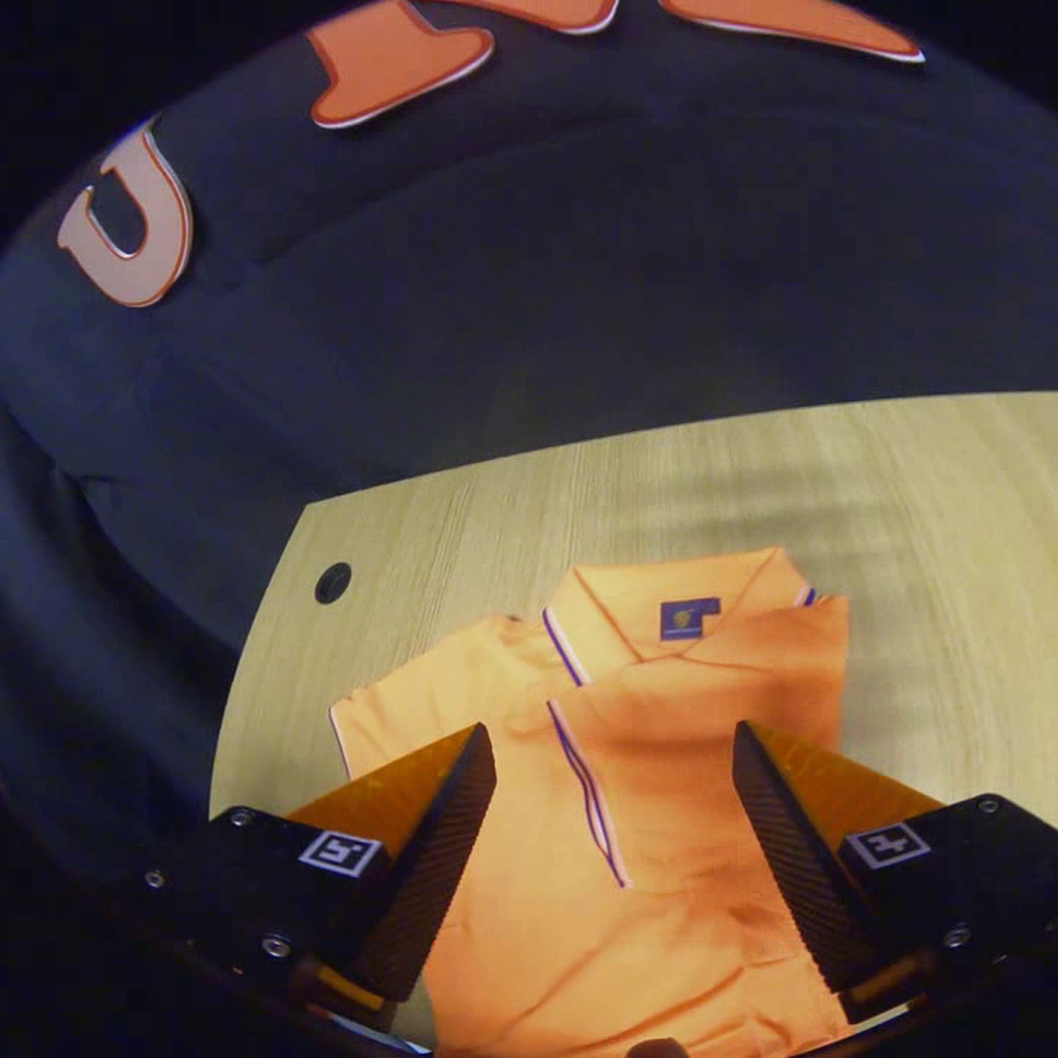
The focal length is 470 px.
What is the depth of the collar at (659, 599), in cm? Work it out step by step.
Physical size ≈ 16.7 cm
Opposite edges: (550, 634), (788, 560)
Size in the image = √((788 − 550)² + (634 − 560)²) = 249 px
Distance = focal length × physical size ÷ size in the image = 470 × 16.7 ÷ 249 = 31.5 cm
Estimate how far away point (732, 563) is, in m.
0.307
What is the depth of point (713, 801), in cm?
20.5
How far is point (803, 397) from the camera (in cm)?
36.6
